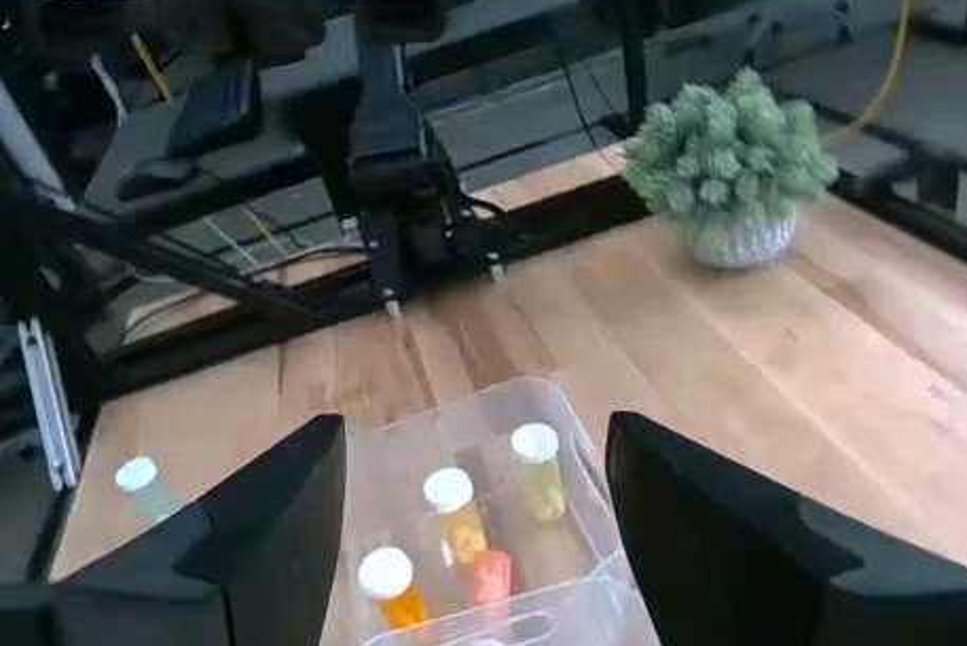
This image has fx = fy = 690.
> I need the approach-axis distance from the fingertips to the bottle @ (445, 483). In cm, please. Round it.
23cm.
> I need the approach-axis distance from the fingertips to the white cap @ (386, 568). In cm, please. Round it.
19cm.
> What direction, left or right, puts the gripper in line with the white cap @ (386, 568)?
Left.
